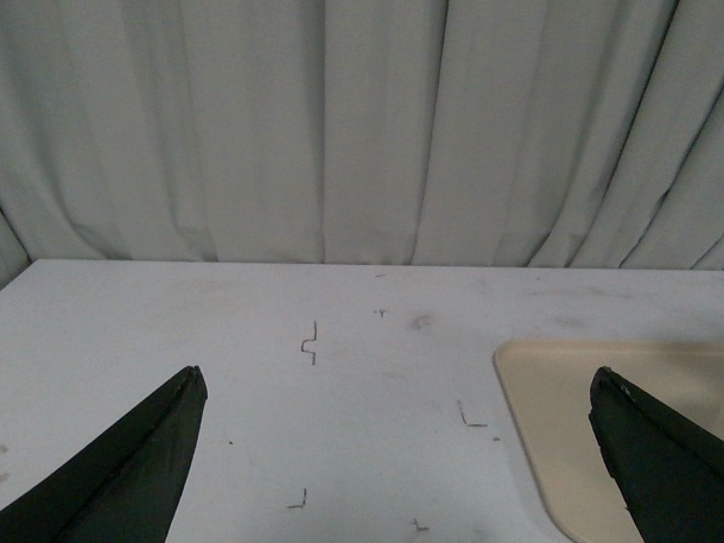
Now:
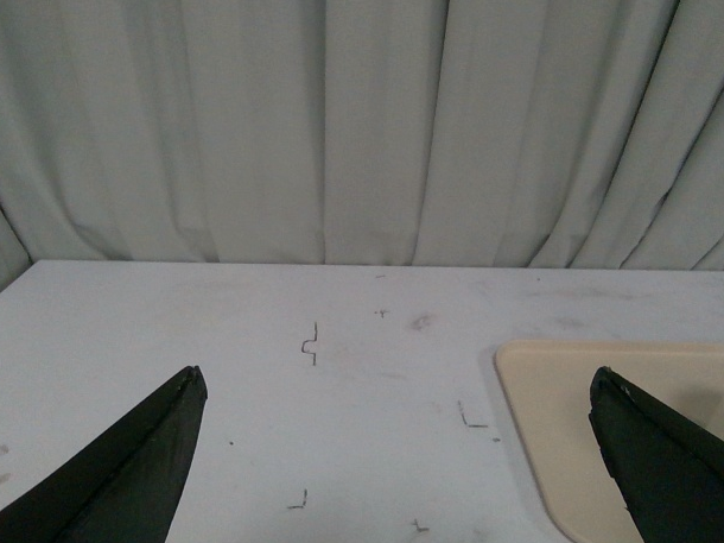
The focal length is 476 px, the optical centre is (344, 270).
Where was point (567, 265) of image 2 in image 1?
[567, 264]
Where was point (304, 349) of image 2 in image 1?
[303, 349]
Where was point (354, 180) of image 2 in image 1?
[353, 179]
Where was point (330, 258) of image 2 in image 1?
[329, 257]
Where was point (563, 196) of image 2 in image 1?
[562, 195]
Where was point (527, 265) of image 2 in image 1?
[527, 264]
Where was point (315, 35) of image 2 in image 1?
[314, 33]
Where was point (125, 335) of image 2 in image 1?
[124, 335]
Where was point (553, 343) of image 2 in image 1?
[553, 343]
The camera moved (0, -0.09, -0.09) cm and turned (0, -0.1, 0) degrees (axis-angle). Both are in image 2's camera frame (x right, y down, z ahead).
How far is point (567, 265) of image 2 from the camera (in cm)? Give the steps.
In image 1: (567, 264)
Lens distortion: small
Corrected for the turn = (567, 264) rotated by (0, 0.1, 0) degrees = (568, 264)
Parallax in x = 568 - 567 = 1 px, too small to triangulate
Depth by eye ≈ 64.9 cm
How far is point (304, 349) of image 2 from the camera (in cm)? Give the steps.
In image 1: (303, 349)
Lens distortion: small
Corrected for the turn = (303, 349) rotated by (0, 0.1, 0) degrees = (304, 349)
Parallax in x = 304 - 304 = 0 px, too small to triangulate
Depth by eye ≈ 50.1 cm
